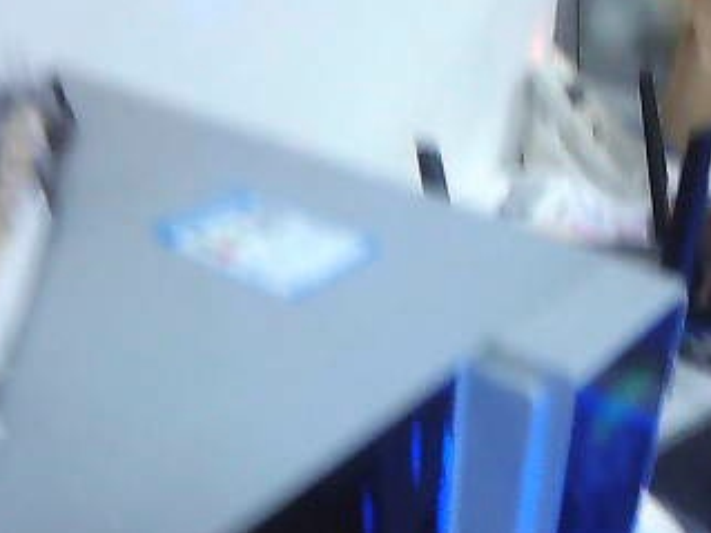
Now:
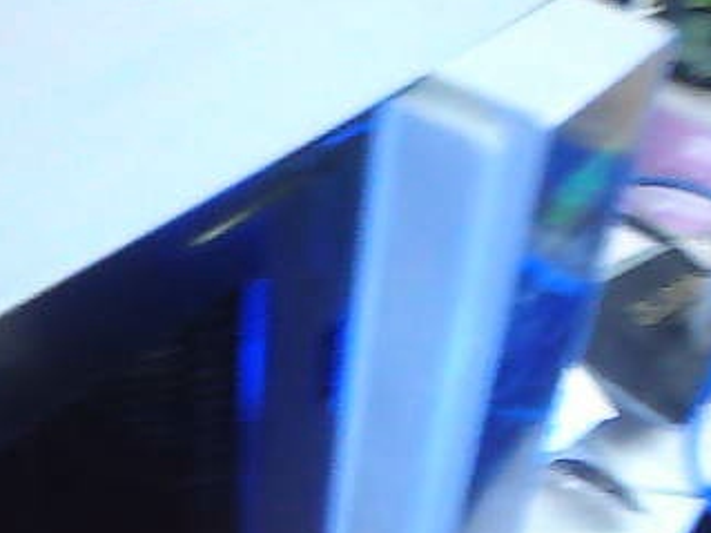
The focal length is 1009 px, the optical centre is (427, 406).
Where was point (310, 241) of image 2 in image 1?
[407, 472]
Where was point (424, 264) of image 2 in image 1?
[493, 478]
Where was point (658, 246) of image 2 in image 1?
out of view
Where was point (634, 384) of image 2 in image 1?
out of view
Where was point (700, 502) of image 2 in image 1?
out of view
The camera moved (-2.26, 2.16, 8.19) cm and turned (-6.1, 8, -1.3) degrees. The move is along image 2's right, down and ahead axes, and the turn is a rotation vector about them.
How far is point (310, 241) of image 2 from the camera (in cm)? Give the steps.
Match in image 1: (407, 472)
Lens distortion: small
With the camera's turn undone = (407, 472) rotated by (6.1, -8, 1.3) degrees = (264, 362)
Shift in y = 362 - 241 = 121 px
Pixels from centre = 362 - 406 = -44 px
Depth = (focal length · move down - pixels from centre · move ahead) / shift = (1009 · 2.16 - (-44) · 8.19) / 121 = (2179.44 - (-360.36)) / 121 = 2539.8 / 121 = 21.0 cm
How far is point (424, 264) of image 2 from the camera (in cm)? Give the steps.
Match in image 1: (493, 478)
Lens distortion: small
With the camera's turn undone = (493, 478) rotated by (6.1, -8, 1.3) degrees = (351, 370)
Shift in y = 370 - 264 = 106 px
Pixels from centre = 370 - 406 = -36 px
Depth = (focal length · move down - pixels from centre · move ahead) / shift = (1009 · 2.16 - (-36) · 8.19) / 106 = (2179.44 - (-294.84)) / 106 = 2474.28 / 106 = 23.3 cm
